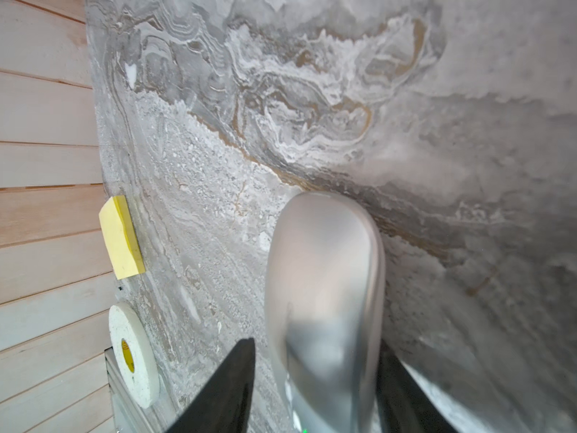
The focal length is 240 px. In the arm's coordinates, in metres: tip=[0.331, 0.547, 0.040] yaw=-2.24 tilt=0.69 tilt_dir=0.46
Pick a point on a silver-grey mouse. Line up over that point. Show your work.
Silver-grey mouse: pixel (325, 266)
Going straight down, the gripper lands at: (314, 351)
Error right in the image: about 0.007 m
Error up in the image: about 0.036 m
Image right, in the arm's axes = (cos(yaw), sin(yaw)) = (cos(-2.24), sin(-2.24)) = (-0.620, -0.784)
Image up, in the arm's axes = (-sin(yaw), cos(yaw)) = (0.784, -0.620)
Move = error right * image right + error up * image up = 0.007 * (-0.620, -0.784) + 0.036 * (0.784, -0.620) = (0.024, -0.028) m
New position = tip + move = (0.331, 0.547) + (0.024, -0.028) = (0.355, 0.519) m
Distance to move = sqrt(0.024^2 + (-0.028)^2) = 0.037 m
Lined up already (within 0.02 m)? 0.037 >= 0.02, so no
